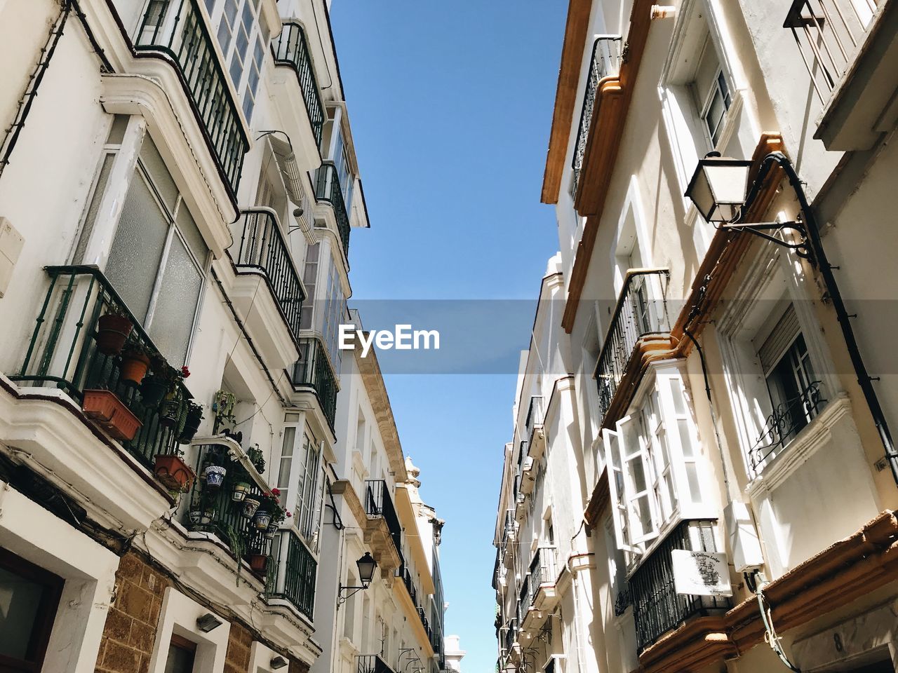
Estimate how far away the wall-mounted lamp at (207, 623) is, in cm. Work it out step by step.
Edge pixels: (198, 629), (218, 617)
Physical size ≈ 21.1 cm
Size in pixels = √((218 − 198)² + (629 − 617)²) = 23 px
Focal length ≈ 690 px
Distance = focal length × physical size / size in pixels = 690 × 21.1 / 23 = 633.0 cm
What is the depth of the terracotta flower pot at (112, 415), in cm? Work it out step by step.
Edge pixels: (83, 391), (135, 434)
Physical size ≈ 39.2 cm
Size in pixels = √((135 − 83)² + (434 − 391)²) = 67 px
Distance = focal length × physical size / size in pixels = 690 × 39.2 / 67 = 403.7 cm
